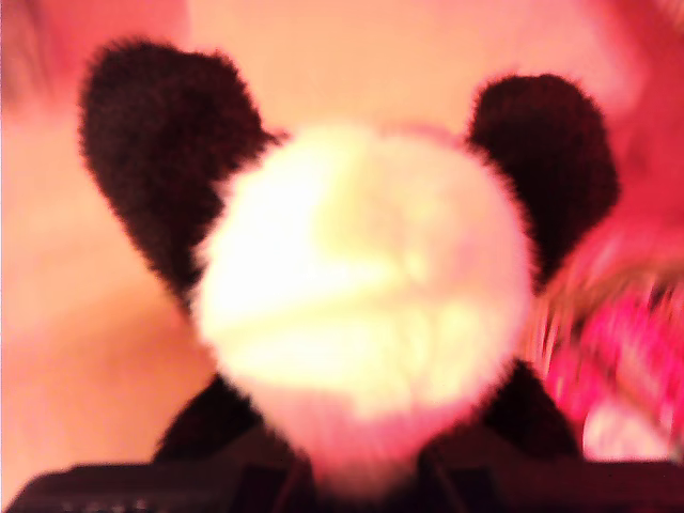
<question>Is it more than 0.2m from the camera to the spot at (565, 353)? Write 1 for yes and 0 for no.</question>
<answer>1</answer>
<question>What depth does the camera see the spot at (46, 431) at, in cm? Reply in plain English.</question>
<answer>The estimated depth of the spot at (46, 431) from the camera is 35cm.</answer>
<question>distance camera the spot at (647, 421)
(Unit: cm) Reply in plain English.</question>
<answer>The spot at (647, 421) sits 32cm from the camera.</answer>
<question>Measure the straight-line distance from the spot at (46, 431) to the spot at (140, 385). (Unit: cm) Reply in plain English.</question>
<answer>The spot at (46, 431) and the spot at (140, 385) sit about 7cm from each other.</answer>
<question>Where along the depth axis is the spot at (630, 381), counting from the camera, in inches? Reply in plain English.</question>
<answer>From where the picture was taken, the spot at (630, 381) is about 13in away.</answer>
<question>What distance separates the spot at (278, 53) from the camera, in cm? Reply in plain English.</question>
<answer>In this image, the depth of the spot at (278, 53) is roughly 37cm.</answer>
